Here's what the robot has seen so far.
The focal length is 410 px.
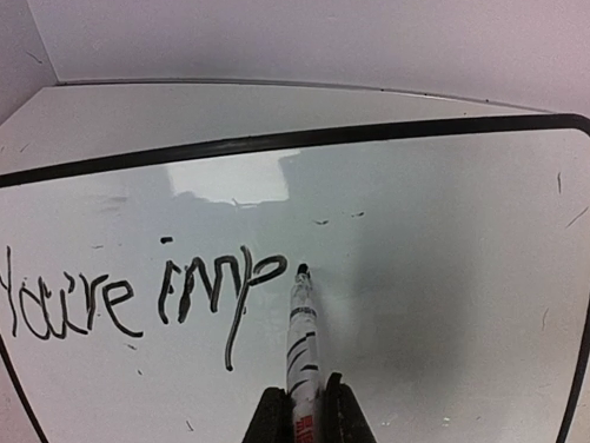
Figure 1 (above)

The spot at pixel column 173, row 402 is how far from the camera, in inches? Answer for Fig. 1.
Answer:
roughly 6.7 inches
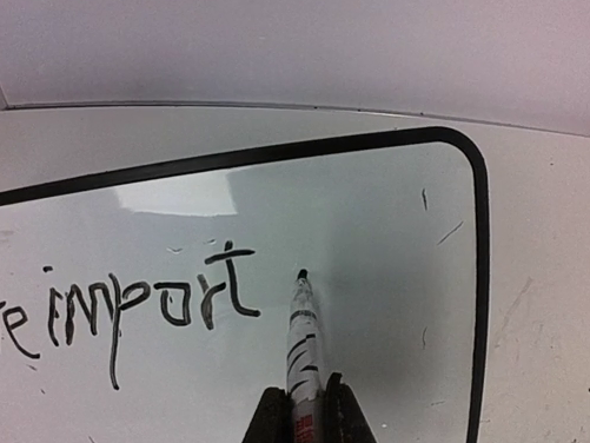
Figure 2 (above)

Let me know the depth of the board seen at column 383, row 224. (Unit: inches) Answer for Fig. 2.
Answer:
roughly 5.8 inches
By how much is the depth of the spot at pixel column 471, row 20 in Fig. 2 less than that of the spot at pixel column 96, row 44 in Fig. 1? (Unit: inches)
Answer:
9.0 inches
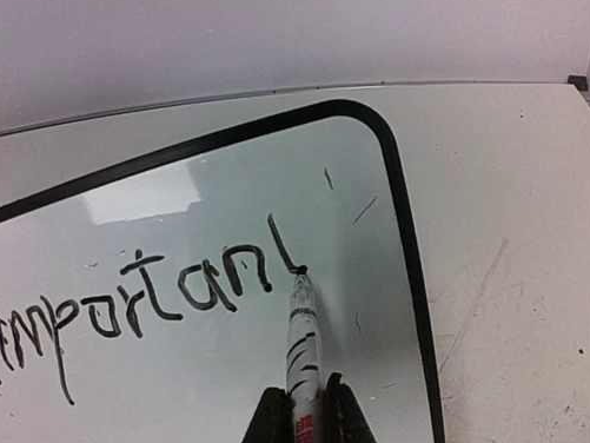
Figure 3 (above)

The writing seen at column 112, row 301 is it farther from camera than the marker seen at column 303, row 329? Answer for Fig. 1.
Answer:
yes
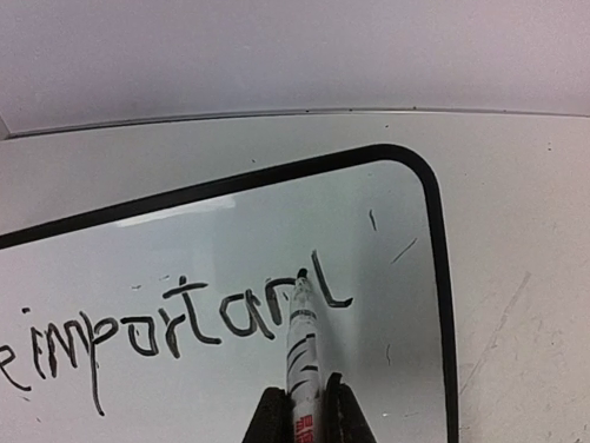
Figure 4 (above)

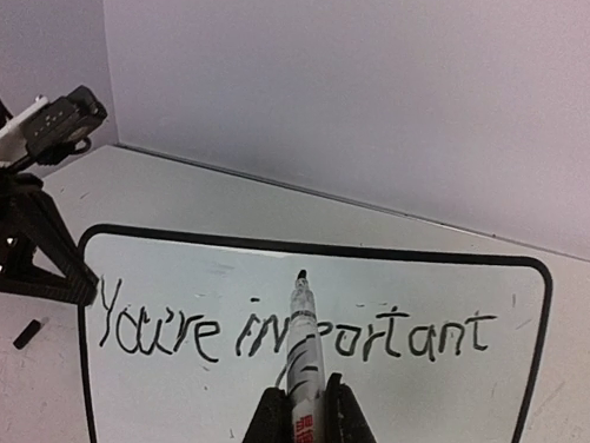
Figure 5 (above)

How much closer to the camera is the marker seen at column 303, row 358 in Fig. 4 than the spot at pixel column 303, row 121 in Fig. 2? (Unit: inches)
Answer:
16.6 inches
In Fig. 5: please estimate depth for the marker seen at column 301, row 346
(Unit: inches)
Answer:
roughly 4.4 inches
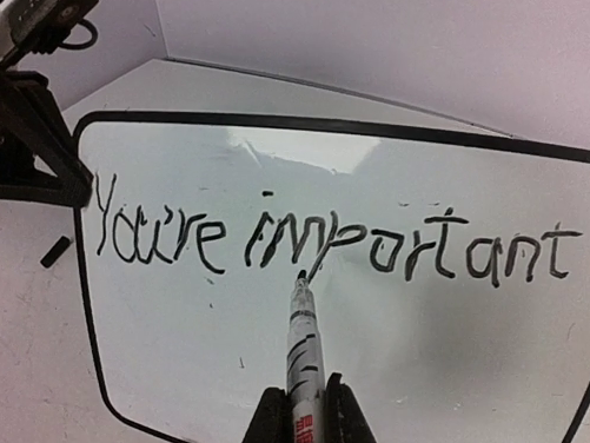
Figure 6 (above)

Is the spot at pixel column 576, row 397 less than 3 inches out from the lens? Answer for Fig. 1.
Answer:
no
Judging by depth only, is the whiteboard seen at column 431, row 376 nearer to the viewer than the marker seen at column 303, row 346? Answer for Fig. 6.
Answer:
no
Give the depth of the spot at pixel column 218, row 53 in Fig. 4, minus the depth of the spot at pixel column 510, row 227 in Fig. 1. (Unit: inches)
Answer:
16.0 inches
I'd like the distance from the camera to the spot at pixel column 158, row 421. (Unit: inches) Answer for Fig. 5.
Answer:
roughly 9.5 inches
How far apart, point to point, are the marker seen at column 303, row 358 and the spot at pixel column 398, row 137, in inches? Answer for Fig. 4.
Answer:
roughly 16.3 inches
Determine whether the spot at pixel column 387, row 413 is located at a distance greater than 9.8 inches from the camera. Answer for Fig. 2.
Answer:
no
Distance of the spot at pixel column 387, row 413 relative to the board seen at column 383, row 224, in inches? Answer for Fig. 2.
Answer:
roughly 3.4 inches
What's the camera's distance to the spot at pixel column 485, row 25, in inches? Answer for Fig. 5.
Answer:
roughly 18.3 inches
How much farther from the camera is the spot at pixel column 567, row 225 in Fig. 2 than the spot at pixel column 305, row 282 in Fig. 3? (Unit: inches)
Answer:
8.4 inches
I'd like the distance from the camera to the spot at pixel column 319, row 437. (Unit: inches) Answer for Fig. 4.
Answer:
roughly 2.8 inches
